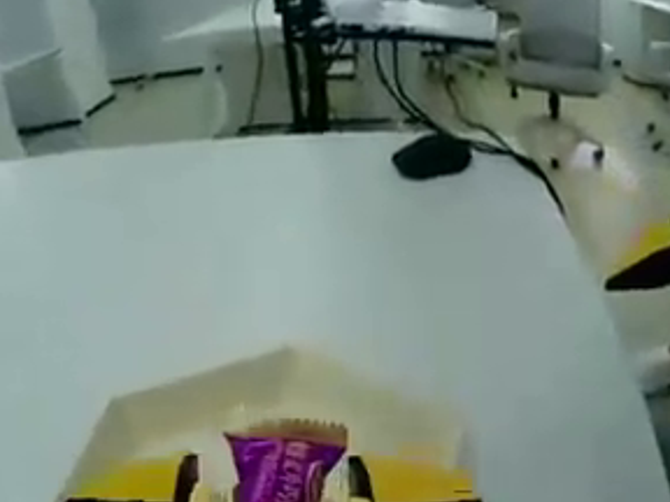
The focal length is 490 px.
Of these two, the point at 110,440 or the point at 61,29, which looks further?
the point at 61,29

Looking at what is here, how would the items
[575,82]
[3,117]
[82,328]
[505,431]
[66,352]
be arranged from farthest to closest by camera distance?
[3,117]
[575,82]
[82,328]
[66,352]
[505,431]

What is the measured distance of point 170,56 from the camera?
4.196 m

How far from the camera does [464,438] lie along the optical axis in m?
0.262

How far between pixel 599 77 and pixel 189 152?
7.576 ft

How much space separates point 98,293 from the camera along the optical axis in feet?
1.292

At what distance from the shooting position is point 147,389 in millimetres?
261

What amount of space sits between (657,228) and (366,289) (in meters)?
0.221

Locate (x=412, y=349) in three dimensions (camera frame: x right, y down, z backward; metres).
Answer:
(0.053, 0.066, -0.324)

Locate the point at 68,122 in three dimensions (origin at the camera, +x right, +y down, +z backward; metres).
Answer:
(-2.143, -1.059, -3.473)

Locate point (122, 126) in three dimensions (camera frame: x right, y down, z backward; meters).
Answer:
(-1.512, -0.900, -3.210)

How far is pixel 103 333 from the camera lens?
1.150 ft

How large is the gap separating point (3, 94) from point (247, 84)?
1594 mm

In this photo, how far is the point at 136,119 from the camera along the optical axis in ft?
10.972

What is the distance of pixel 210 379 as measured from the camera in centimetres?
27.3

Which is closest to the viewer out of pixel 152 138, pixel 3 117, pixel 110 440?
pixel 110 440

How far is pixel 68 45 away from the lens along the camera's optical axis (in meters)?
3.283

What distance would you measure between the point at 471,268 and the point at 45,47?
398.3 centimetres

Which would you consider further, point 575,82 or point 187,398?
point 575,82

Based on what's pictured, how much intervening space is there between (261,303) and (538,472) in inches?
9.30

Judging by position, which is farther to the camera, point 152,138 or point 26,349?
point 152,138

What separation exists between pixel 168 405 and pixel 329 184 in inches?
13.07

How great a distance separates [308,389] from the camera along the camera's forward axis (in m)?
0.282
